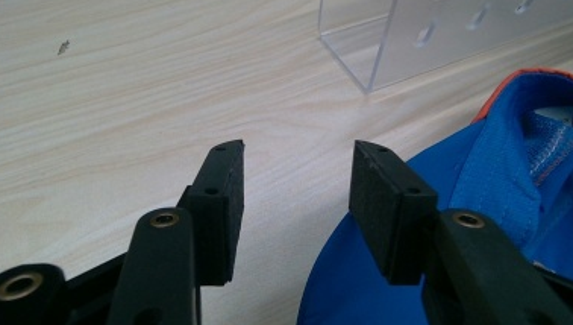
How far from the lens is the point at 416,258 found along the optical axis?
0.260ft

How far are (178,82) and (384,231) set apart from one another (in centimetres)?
17.5

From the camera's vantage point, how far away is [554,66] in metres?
0.228

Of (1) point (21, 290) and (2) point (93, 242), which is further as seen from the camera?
(2) point (93, 242)

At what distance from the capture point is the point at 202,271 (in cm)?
8.3

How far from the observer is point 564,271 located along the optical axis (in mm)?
138

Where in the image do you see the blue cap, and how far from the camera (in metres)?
(499,179), 0.137 metres

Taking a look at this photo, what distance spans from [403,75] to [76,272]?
20.9 cm

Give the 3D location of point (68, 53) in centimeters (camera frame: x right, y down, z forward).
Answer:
(-15.3, -7.6, 22.7)

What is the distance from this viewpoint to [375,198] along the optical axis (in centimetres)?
8.8

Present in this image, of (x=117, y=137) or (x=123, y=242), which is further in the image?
(x=117, y=137)

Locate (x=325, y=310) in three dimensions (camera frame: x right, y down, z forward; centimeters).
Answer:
(1.1, 4.4, 9.7)

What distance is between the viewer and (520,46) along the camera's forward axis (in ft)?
0.786

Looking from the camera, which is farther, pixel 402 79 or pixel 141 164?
pixel 402 79

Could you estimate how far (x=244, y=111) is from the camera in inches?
7.84

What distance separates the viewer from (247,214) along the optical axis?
16.1cm

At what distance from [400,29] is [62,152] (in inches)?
7.67

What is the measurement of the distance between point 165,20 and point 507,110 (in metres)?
0.232
